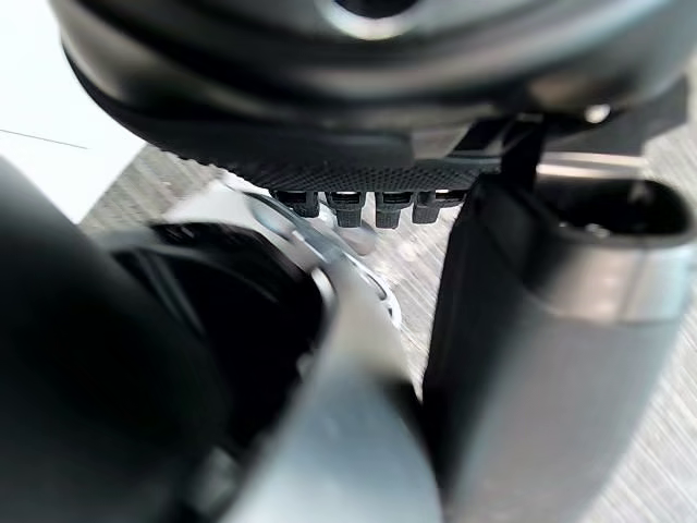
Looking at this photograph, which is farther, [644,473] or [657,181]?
[644,473]

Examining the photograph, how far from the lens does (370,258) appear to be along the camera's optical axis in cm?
62.8

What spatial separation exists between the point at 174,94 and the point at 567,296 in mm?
63

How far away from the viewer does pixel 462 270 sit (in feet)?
0.181

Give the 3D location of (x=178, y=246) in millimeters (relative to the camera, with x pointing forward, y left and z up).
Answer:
(63, 36, 6)

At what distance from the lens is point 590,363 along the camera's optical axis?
4.4 centimetres

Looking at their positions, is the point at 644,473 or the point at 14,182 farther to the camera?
the point at 644,473

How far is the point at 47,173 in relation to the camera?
1.576 ft

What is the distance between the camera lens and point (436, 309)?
6.9 centimetres

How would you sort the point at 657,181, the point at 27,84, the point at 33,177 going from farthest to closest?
the point at 33,177, the point at 27,84, the point at 657,181

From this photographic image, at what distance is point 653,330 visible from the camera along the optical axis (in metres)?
0.041

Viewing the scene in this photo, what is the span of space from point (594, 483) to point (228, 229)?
93 millimetres

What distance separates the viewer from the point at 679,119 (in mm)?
44

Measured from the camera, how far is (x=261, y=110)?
4.8 centimetres

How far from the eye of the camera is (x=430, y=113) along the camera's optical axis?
0.047 m

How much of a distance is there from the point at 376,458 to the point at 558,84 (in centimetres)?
6.2

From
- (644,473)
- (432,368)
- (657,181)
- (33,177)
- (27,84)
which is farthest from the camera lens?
(644,473)

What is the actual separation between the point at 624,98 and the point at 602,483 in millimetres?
66

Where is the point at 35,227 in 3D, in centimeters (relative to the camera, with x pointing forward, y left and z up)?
(5.2, 5.4, 0.8)

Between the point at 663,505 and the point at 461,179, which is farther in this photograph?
the point at 663,505

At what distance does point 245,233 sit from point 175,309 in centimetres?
3.6

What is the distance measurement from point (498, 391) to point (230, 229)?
0.069 metres

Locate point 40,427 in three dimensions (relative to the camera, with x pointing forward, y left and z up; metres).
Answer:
(0.042, 0.043, -0.020)
